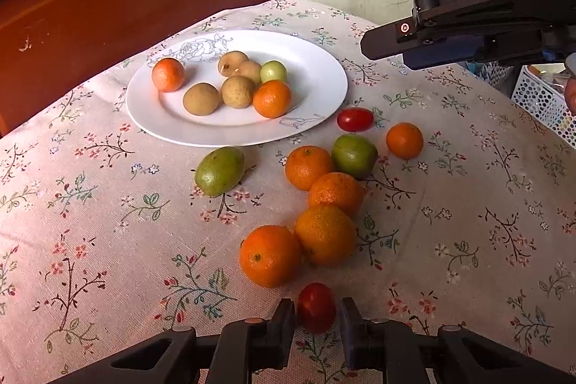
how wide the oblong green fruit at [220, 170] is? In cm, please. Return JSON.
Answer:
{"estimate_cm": 3.7}
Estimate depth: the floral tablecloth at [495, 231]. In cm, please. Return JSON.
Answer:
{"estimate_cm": 22.8}
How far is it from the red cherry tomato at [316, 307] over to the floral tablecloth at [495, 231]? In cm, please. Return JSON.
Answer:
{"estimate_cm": 15.7}
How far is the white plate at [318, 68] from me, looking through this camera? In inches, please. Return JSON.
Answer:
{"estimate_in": 11.8}
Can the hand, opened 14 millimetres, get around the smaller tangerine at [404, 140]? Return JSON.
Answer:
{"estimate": false}
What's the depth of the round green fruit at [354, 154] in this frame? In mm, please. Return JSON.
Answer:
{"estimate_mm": 220}
